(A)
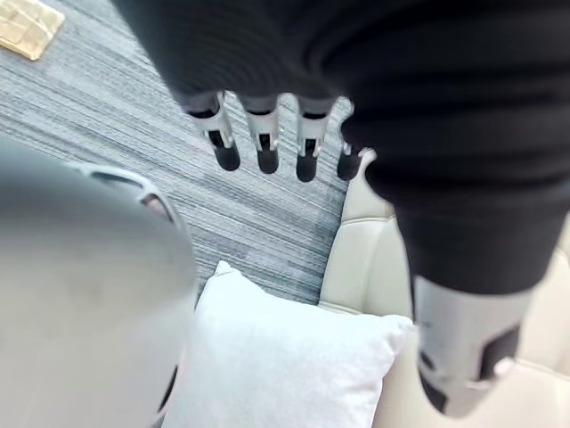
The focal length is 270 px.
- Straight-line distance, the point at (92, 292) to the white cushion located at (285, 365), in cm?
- 26.5 cm
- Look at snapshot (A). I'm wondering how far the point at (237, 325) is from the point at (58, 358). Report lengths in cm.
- 30.3 cm
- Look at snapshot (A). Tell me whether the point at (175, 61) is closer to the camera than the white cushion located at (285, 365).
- yes
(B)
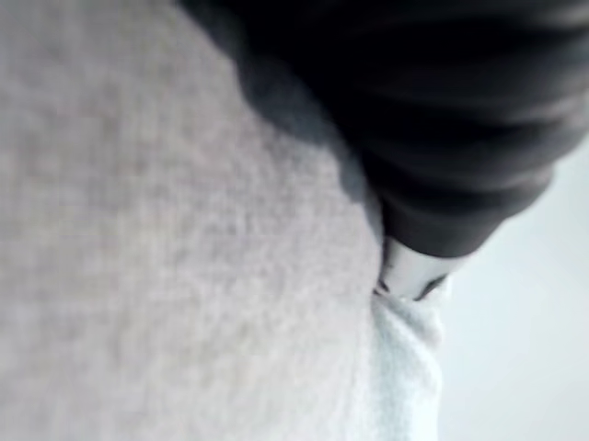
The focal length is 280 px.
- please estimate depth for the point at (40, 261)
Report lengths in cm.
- 6.9 cm
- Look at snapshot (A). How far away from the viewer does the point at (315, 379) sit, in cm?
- 32.8 cm
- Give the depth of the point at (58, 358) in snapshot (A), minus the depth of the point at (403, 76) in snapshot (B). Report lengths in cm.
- 7.4 cm
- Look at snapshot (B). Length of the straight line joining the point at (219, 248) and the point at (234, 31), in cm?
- 6.0 cm
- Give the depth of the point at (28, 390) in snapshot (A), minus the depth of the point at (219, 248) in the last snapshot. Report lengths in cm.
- 5.5 cm
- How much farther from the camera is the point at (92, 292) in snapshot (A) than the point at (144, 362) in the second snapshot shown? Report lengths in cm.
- 8.2 cm
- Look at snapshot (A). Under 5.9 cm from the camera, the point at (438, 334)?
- no
